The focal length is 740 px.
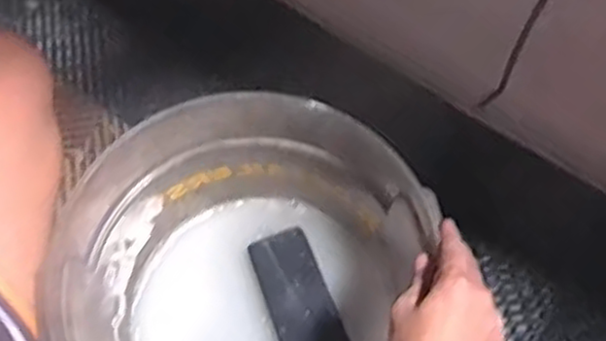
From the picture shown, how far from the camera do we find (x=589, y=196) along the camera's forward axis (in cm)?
89.0

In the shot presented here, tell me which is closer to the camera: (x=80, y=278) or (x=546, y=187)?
(x=80, y=278)

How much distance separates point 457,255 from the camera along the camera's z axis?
559mm

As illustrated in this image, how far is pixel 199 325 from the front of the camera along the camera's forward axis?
75.0 cm

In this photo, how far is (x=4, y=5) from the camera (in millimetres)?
1032

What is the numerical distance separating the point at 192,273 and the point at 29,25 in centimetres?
46.9

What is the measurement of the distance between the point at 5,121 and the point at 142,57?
43.1 centimetres

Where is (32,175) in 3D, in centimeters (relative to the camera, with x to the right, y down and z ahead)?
(-22.8, 0.4, 62.7)

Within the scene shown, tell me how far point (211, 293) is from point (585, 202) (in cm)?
46.2

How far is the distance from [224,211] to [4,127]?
256mm

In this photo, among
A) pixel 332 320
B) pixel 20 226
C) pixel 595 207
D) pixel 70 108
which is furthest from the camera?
pixel 70 108

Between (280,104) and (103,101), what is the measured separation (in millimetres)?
414

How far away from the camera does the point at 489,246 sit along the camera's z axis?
0.906 meters

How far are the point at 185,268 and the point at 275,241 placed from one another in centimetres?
9.7

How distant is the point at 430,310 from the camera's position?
20.76 inches

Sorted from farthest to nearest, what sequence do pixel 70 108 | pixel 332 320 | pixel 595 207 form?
pixel 70 108 > pixel 595 207 > pixel 332 320

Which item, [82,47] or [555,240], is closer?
[555,240]

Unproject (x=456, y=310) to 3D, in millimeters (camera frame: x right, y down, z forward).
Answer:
(110, 100, 527)

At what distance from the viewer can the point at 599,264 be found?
34.24 inches

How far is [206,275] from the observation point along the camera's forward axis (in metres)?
0.764

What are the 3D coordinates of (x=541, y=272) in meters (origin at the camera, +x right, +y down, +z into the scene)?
(0.285, 0.122, 0.882)

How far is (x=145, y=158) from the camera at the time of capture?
661 millimetres

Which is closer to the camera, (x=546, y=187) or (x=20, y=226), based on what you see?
(x=20, y=226)
